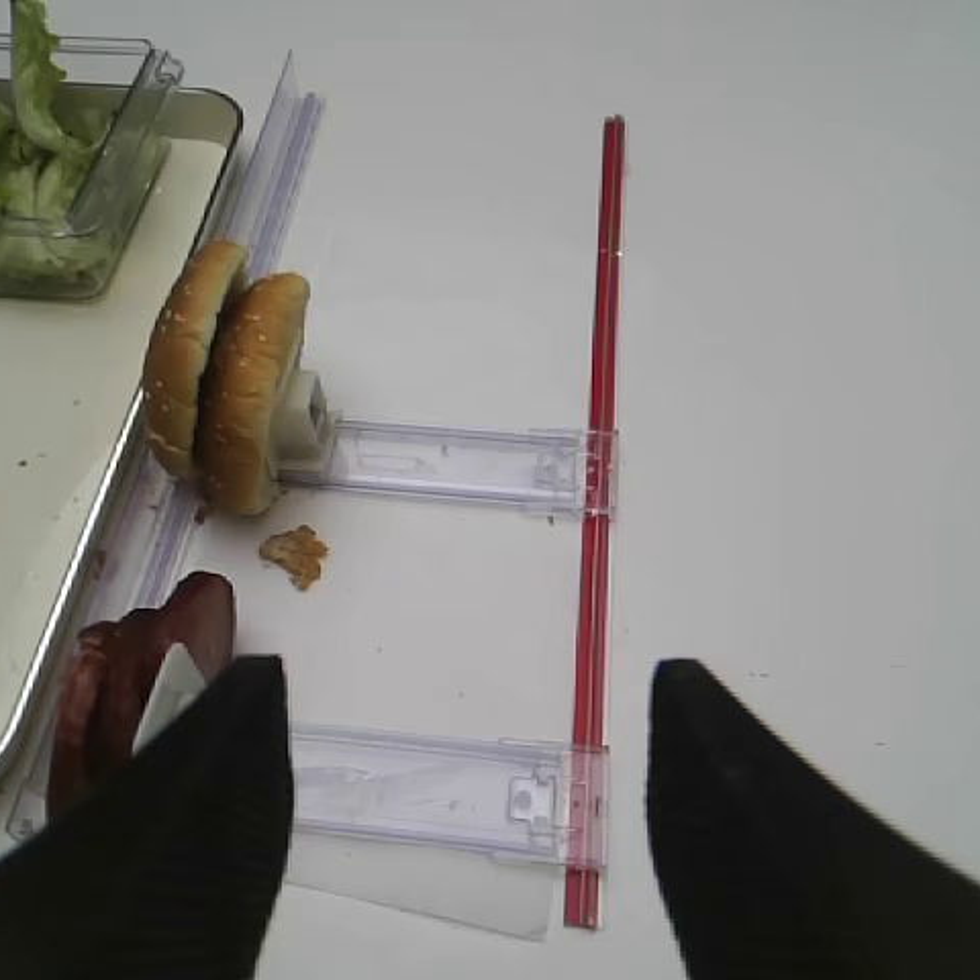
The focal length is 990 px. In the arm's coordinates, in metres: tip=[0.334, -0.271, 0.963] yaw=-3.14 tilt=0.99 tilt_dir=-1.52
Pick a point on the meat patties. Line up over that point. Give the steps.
Meat patties: at (139, 672)
Where the gripper would land: below the picture
Error right in the picture ≈ -0.107 m
Error up in the picture ≈ 0.077 m
Picture right, in the arm's axes = (cos(yaw), sin(yaw)) = (cos(-3.14), sin(-3.14)) = (-1.000, -0.002)
Picture up, in the arm's axes = (-sin(yaw), cos(yaw)) = (0.002, -1.000)
Move = error right * picture right + error up * picture up = -0.107 * (-1.000, -0.002) + 0.077 * (0.002, -1.000) = (0.107, -0.077) m
New position = tip + move = (0.334, -0.271) + (0.107, -0.077) = (0.441, -0.348) m
Length of the move = sqrt(0.107^2 + (-0.077)^2) = 0.132 m
Lined up before the move (within 0.02 m)? 0.132 >= 0.02, so no
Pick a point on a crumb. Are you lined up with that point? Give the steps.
Crumb: at (299, 552)
Where the gripper would land: below the picture
Error right in the picture ≈ -0.079 m
Error up in the picture ≈ 0.148 m
Picture right, in the arm's axes = (cos(yaw), sin(yaw)) = (cos(-3.14), sin(-3.14)) = (-1.000, -0.002)
Picture up, in the arm's axes = (-sin(yaw), cos(yaw)) = (0.002, -1.000)
Move = error right * picture right + error up * picture up = -0.079 * (-1.000, -0.002) + 0.148 * (0.002, -1.000) = (0.079, -0.148) m
New position = tip + move = (0.334, -0.271) + (0.079, -0.148) = (0.413, -0.419) m
Length of the move = sqrt(0.079^2 + (-0.148)^2) = 0.168 m
Lined up (within 0.02 m)? 0.168 >= 0.02, so no
